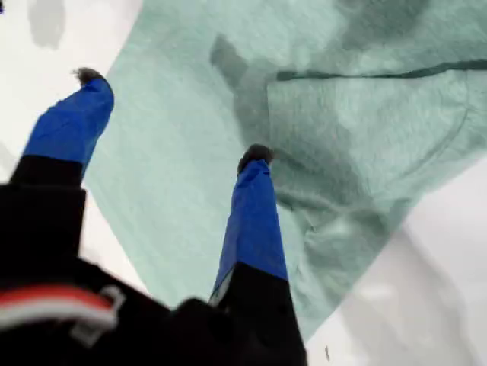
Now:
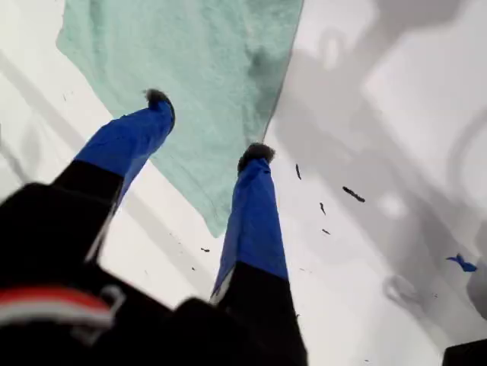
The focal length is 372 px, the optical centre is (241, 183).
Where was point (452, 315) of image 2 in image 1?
out of view
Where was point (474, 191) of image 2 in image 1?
out of view
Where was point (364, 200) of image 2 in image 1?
out of view
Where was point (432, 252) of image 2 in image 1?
out of view
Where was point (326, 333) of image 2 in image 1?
out of view
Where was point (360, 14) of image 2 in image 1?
[388, 260]
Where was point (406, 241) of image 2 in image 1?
out of view
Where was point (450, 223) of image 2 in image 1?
out of view
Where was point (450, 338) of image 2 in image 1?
out of view
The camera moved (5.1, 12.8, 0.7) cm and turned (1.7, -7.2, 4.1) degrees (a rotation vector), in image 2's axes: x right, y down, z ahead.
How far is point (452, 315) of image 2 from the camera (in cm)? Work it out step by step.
Match in image 1: out of view, so can't triangulate
Depth ≈ 21.5 cm
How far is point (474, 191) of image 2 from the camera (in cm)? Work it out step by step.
Match in image 1: out of view, so can't triangulate
Depth ≈ 18.6 cm
